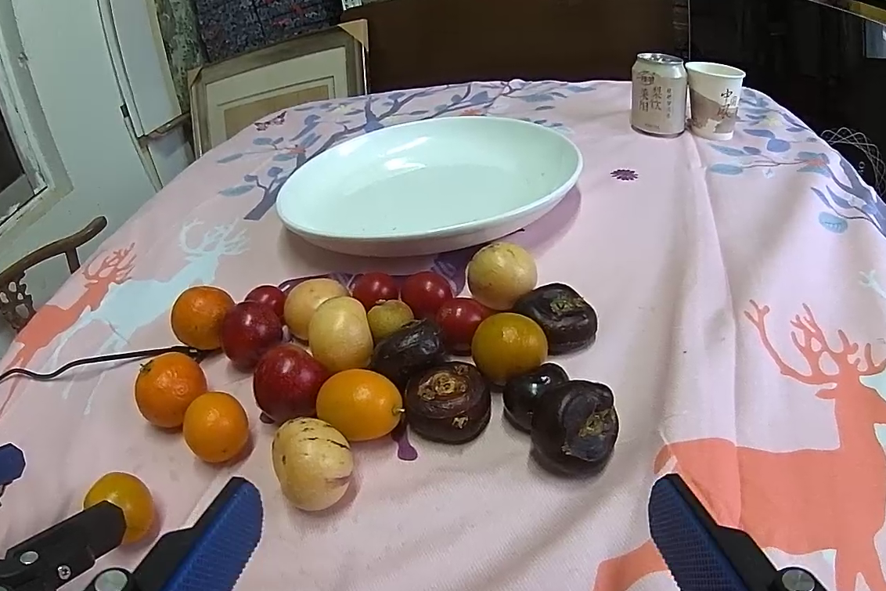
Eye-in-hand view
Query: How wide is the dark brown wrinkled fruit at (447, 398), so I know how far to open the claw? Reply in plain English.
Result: To grasp the dark brown wrinkled fruit at (447, 398), the gripper must open about 4.0 cm.
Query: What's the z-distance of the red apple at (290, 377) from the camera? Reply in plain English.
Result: As far as I can tell, the red apple at (290, 377) is 22.8 cm from the camera.
